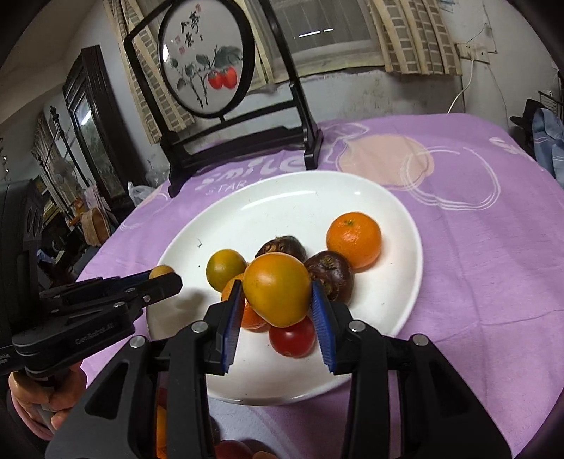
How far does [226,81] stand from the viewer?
0.322 m

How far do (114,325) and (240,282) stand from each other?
2.99 inches

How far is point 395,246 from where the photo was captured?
159mm

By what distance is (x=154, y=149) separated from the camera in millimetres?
1271

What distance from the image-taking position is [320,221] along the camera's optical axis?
0.230 m

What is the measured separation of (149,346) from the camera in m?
0.063

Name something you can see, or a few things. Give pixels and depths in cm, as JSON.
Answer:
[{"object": "yellow-orange fruit", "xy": [277, 288], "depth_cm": 10.3}]

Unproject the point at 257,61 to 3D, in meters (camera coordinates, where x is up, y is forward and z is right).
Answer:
(0.757, 0.754, -0.097)

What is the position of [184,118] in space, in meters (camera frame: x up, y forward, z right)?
(0.602, 0.970, -0.508)

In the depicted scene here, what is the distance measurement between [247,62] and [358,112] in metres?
0.754

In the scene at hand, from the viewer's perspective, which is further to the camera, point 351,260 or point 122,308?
point 351,260

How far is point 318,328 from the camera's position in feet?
0.302

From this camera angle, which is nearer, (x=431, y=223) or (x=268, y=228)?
(x=431, y=223)

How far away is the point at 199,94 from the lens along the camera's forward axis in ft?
1.245

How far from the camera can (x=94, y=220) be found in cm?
130.9

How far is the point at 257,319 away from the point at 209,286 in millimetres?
89

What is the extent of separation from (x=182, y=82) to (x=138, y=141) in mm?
1230
